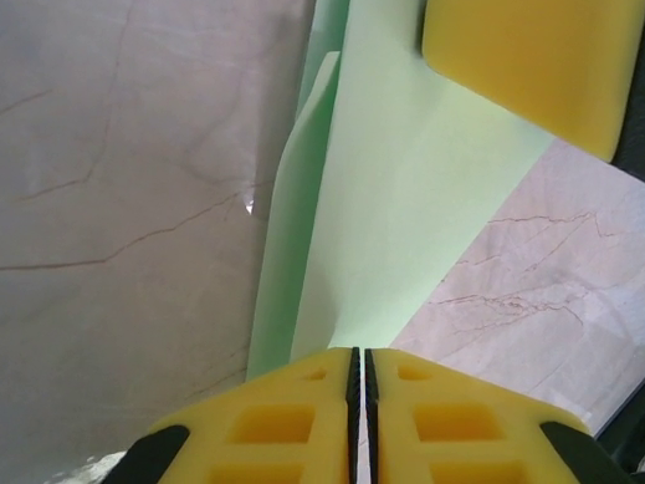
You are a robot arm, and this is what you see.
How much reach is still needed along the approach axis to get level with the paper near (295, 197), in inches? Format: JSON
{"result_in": 0.3}

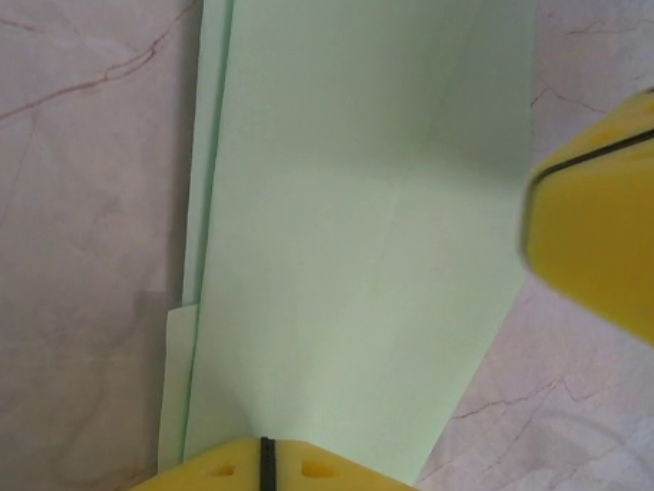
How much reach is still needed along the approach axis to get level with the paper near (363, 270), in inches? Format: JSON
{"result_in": 1.0}

